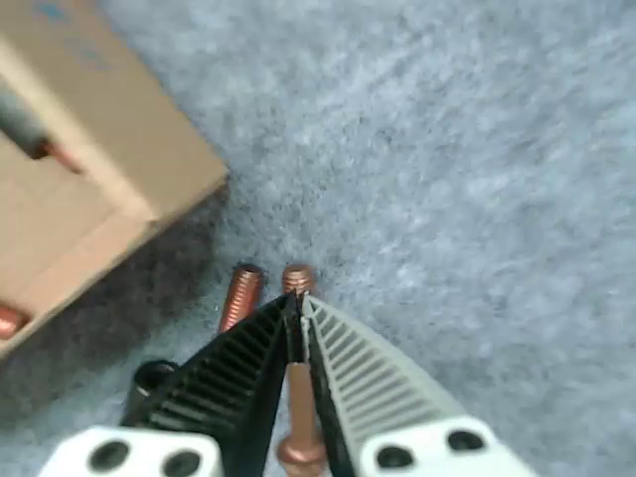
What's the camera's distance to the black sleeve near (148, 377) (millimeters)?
150
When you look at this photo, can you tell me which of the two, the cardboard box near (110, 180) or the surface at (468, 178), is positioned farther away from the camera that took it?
surface at (468, 178)
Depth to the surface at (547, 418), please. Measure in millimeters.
154
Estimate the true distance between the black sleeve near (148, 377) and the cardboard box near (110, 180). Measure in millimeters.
96
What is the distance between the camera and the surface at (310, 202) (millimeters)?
131
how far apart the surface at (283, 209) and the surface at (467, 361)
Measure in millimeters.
78
